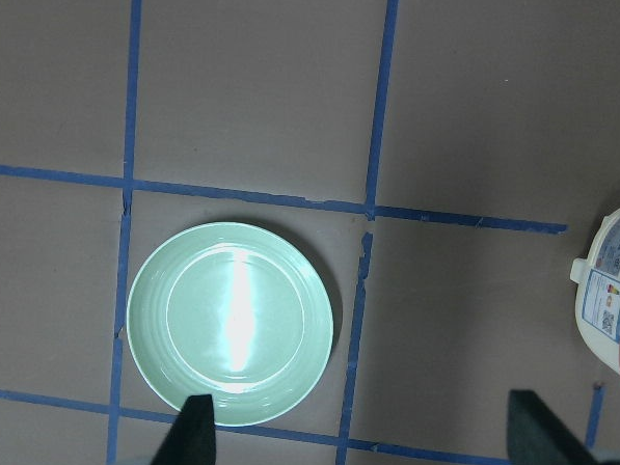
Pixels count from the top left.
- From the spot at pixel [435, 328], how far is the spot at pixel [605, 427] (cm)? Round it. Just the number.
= 20
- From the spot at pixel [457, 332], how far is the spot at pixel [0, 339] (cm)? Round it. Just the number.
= 48
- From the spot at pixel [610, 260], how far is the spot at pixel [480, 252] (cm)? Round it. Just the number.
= 11
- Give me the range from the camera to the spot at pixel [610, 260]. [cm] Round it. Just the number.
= 39
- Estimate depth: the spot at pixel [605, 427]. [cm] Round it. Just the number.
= 47
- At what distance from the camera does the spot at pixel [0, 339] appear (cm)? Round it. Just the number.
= 52
